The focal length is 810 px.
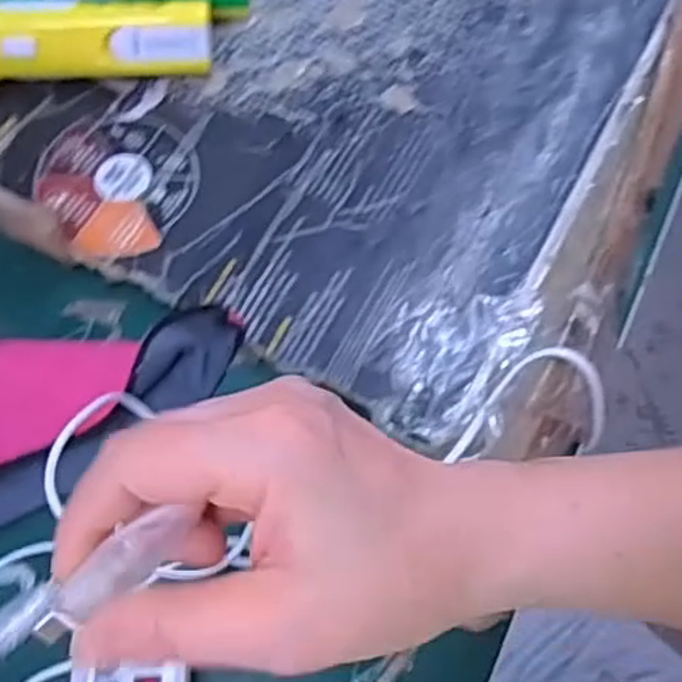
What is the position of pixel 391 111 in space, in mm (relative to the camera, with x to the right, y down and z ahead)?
(31, -142, 497)

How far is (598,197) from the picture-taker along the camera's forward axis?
0.478m

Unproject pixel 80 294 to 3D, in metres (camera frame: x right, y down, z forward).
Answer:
(-0.150, -0.027, 0.455)

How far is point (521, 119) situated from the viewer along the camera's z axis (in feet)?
1.628

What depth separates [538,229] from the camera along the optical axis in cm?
46.6

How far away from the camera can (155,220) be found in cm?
46.3

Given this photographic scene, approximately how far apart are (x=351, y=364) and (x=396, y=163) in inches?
5.15

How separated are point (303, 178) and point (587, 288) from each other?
0.570 feet

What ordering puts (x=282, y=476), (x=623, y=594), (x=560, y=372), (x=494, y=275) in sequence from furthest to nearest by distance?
(x=494, y=275), (x=560, y=372), (x=623, y=594), (x=282, y=476)

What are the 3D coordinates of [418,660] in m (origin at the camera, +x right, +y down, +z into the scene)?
(0.036, 0.153, 0.394)

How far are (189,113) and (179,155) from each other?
0.032 meters

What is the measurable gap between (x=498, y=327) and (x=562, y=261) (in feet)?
0.188

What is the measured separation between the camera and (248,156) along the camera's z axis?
1.582ft

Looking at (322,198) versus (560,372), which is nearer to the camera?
(560,372)

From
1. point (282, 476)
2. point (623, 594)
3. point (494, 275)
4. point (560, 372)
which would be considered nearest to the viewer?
point (282, 476)

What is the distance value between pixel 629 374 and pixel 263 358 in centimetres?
92.4

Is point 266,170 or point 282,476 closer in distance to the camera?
point 282,476

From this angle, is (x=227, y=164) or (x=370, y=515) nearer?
(x=370, y=515)

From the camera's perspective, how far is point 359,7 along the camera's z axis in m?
0.528

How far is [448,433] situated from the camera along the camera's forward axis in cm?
42.2

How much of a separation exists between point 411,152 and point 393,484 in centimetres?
30.0

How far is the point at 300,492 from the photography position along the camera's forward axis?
0.707 ft

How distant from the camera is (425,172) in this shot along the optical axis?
1.581 feet
